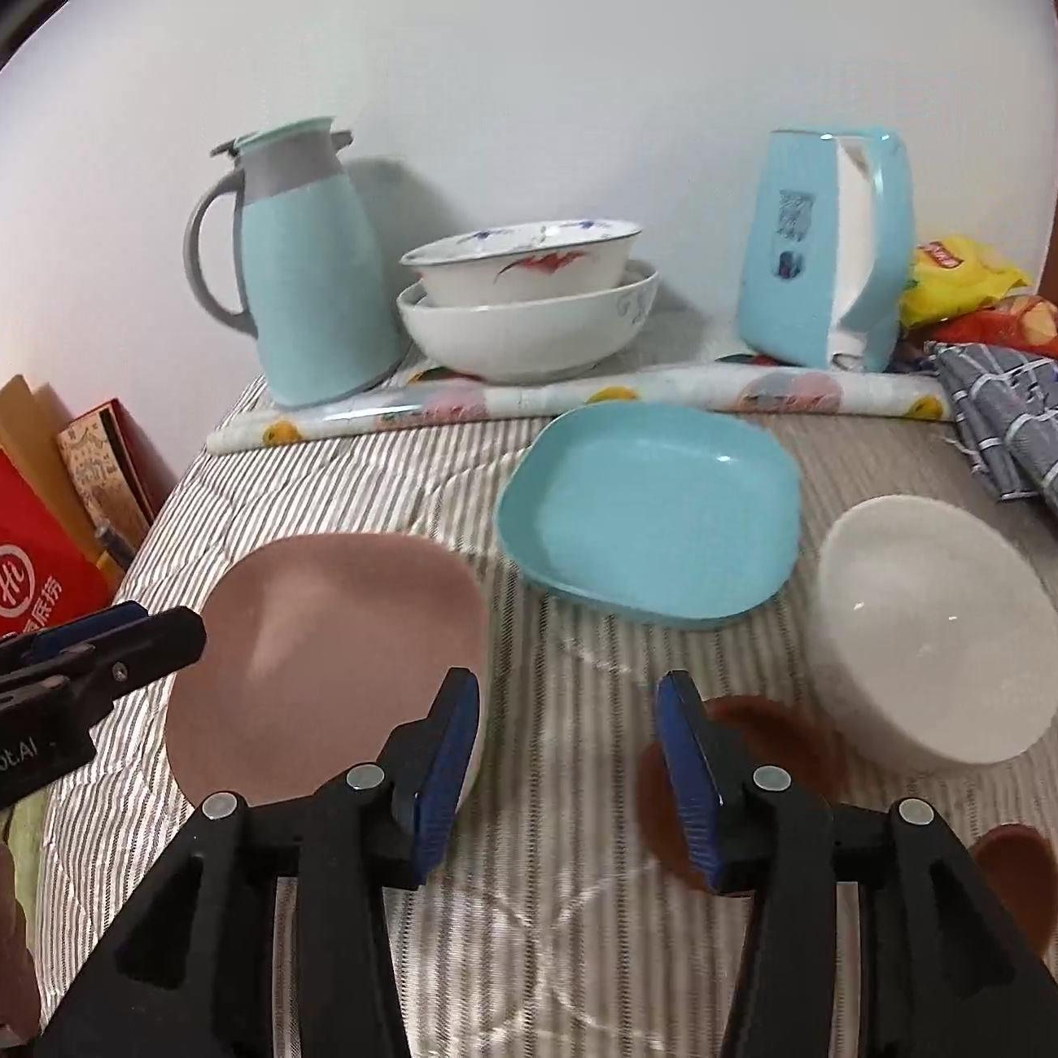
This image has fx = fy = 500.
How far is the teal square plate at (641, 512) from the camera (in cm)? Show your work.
Physical size ≈ 14.4 cm
Edges: (508, 482), (797, 541)
Size in the image = √((797 − 508)² + (541 − 482)²) = 295 px
Distance = focal length × physical size ÷ size in the image = 500 × 14.4 ÷ 295 = 24.4 cm
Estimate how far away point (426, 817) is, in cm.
6.9
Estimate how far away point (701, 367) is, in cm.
31.6
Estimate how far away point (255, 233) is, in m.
0.257
